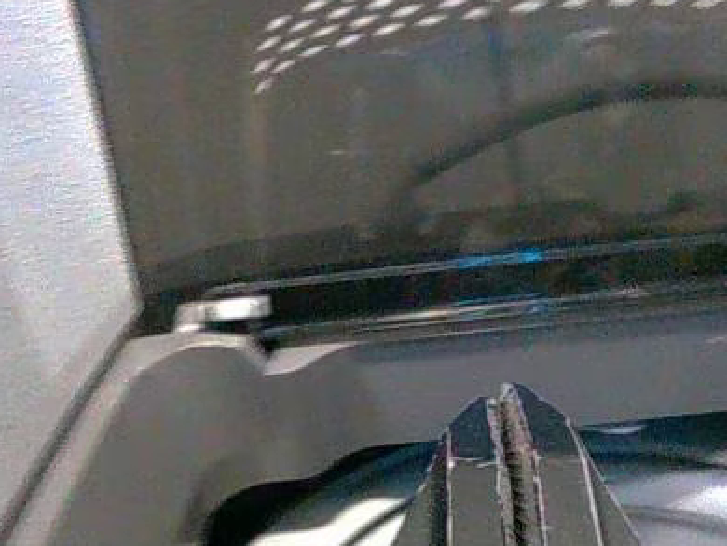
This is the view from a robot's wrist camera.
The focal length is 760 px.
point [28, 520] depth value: 28 cm
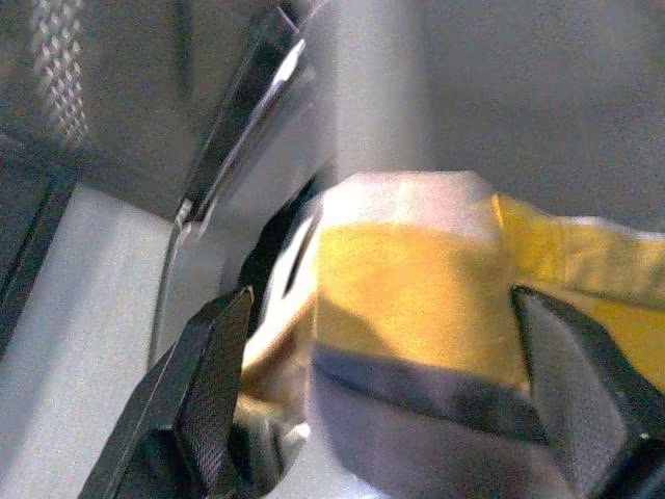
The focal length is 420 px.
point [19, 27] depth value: 33 cm
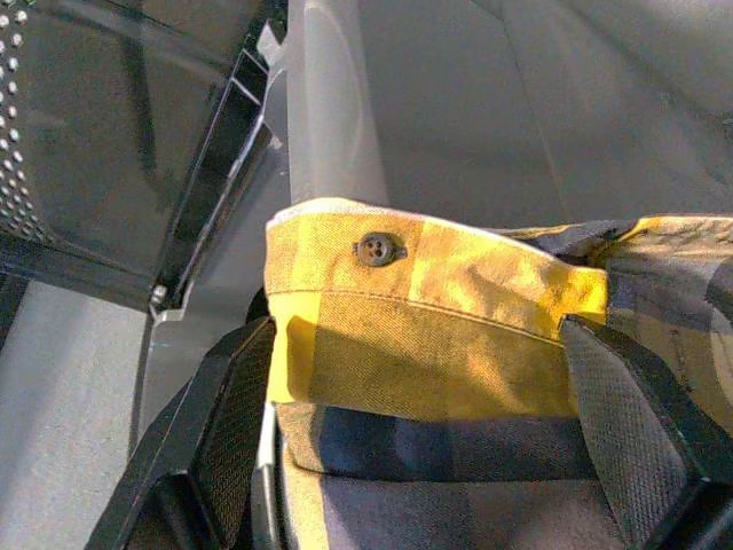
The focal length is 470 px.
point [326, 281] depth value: 11 cm
